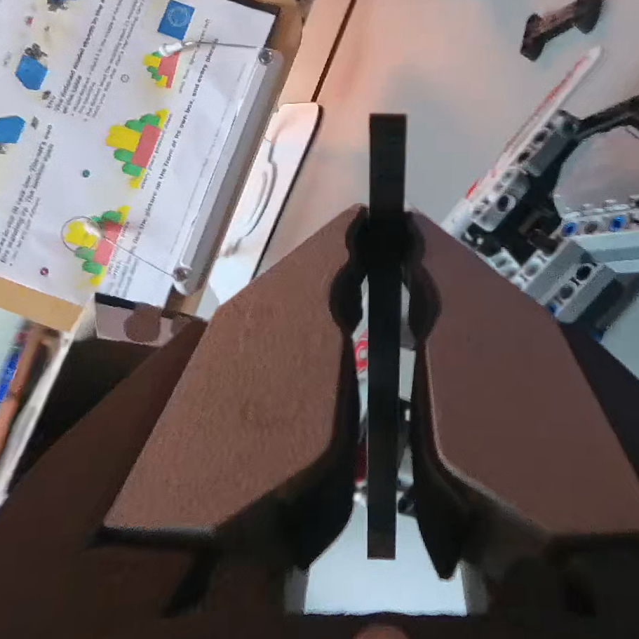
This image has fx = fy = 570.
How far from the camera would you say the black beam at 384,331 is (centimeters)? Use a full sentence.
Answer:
The camera sees the black beam at 384,331 at a depth of 13.5 centimeters.
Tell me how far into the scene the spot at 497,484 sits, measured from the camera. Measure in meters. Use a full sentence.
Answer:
In camera coordinates, the spot at 497,484 has a depth of 0.069 meters.
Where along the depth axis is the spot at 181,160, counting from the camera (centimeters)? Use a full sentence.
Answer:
The z-distance from the camera to the spot at 181,160 is 47.4 centimeters.
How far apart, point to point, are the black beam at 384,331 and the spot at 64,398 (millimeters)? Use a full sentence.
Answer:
The distance separating the black beam at 384,331 and the spot at 64,398 is roughly 247 millimeters.
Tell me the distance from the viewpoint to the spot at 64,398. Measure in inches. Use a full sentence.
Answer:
In this image, the depth of the spot at 64,398 is roughly 12.9 inches.
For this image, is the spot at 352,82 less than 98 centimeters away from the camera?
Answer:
yes
